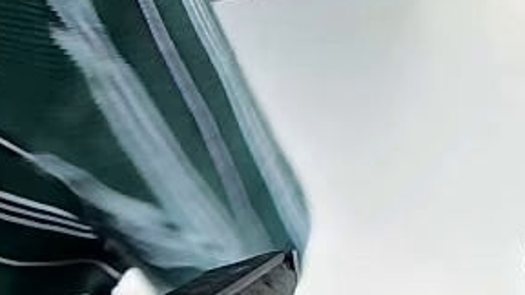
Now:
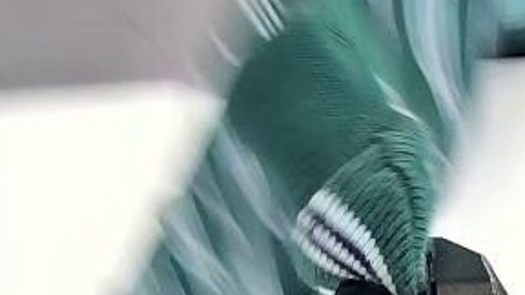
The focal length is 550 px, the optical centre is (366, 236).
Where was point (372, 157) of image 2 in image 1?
moved
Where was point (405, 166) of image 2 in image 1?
moved
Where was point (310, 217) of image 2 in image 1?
moved
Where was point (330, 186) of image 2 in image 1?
moved
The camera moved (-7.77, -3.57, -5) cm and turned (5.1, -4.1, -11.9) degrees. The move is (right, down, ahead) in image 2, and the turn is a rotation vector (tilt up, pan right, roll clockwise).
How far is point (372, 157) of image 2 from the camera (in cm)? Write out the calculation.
Same point in image 1: it moved, so can't triangulate
Estimated depth ≈ 9.3 cm
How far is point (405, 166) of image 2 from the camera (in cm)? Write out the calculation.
Same point in image 1: it moved, so can't triangulate
Estimated depth ≈ 8.8 cm
